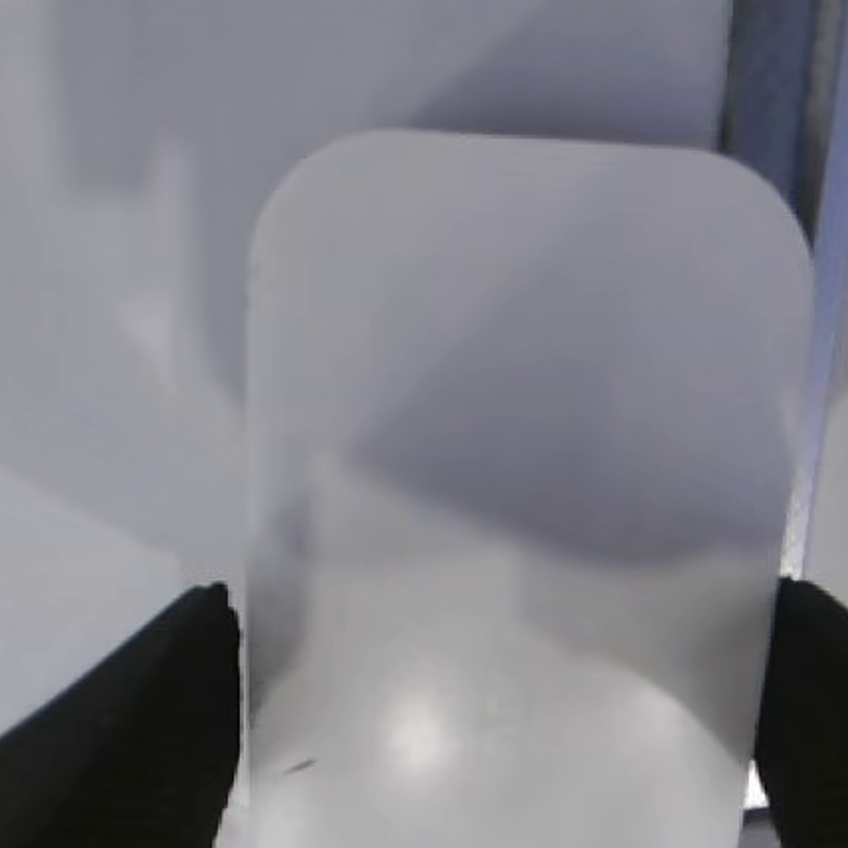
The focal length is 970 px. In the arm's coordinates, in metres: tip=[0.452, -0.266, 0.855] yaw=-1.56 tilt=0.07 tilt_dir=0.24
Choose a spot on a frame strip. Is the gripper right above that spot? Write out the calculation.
Frame strip: pixel (785, 121)
Spot straight below the gripper: (492, 643)
Error right in the picture: about 0.038 m
Error up in the picture: about 0.061 m
Picture right, in the arm's axes = (cos(yaw), sin(yaw)) = (cos(-1.56), sin(-1.56)) = (0.011, -1.000)
Picture up, in the arm's axes = (-sin(yaw), cos(yaw)) = (1.000, 0.011)
Move = error right * picture right + error up * picture up = 0.038 * (0.011, -1.000) + 0.061 * (1.000, 0.011) = (0.061, -0.037) m
Target = tip + move = (0.452, -0.266) + (0.061, -0.037) = (0.513, -0.303) m
Length of the move = sqrt(0.061^2 + (-0.037)^2) = 0.071 m
Lined up (within 0.02 m)? 0.071 >= 0.02, so no
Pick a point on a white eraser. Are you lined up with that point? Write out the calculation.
White eraser: pixel (518, 494)
Spot straight below the gripper: (492, 643)
Error right in the picture: about 0.002 m
Error up in the picture: about 0.024 m
Picture right, in the arm's axes = (cos(yaw), sin(yaw)) = (cos(-1.56), sin(-1.56)) = (0.011, -1.000)
Picture up, in the arm's axes = (-sin(yaw), cos(yaw)) = (1.000, 0.011)
Move = error right * picture right + error up * picture up = 0.002 * (0.011, -1.000) + 0.024 * (1.000, 0.011) = (0.024, -0.002) m
Target = tip + move = (0.452, -0.266) + (0.024, -0.002) = (0.476, -0.268) m
Length of the move = sqrt(0.024^2 + (-0.002)^2) = 0.024 m
Lined up (within 0.02 m)? 0.024 >= 0.02, so no
